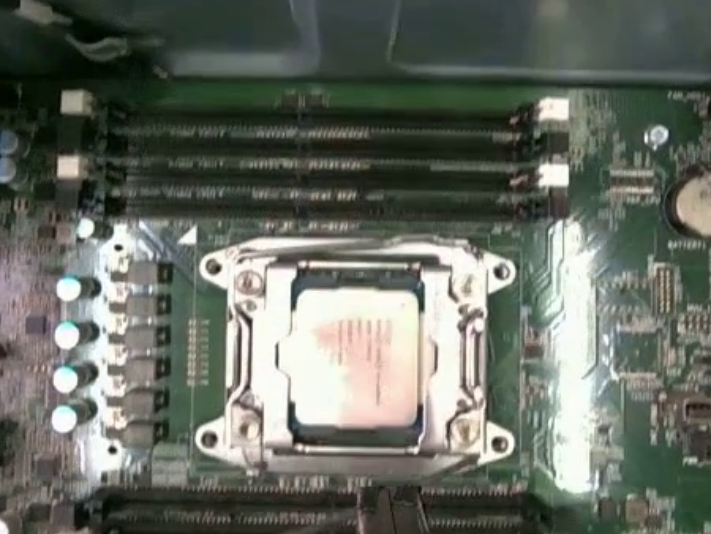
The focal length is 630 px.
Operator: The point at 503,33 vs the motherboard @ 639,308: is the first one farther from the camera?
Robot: No.
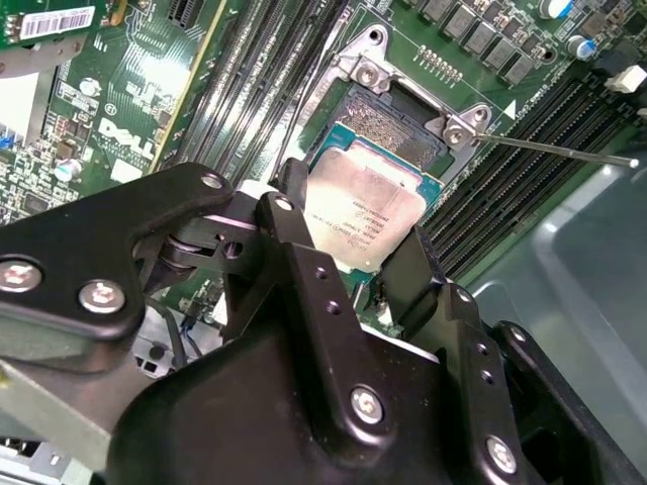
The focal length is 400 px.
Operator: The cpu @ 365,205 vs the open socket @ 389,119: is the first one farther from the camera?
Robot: No.
